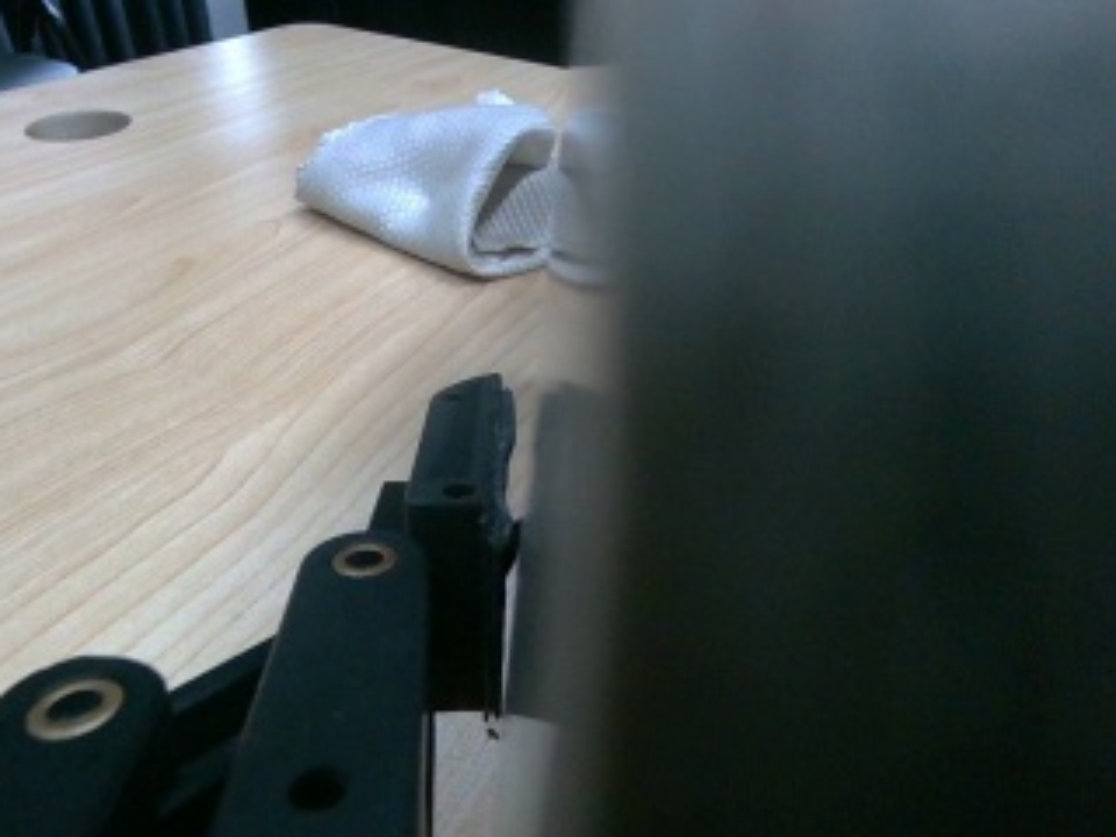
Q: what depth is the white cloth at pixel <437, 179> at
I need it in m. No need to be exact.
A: 0.27 m
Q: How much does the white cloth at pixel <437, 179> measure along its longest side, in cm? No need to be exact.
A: 10 cm
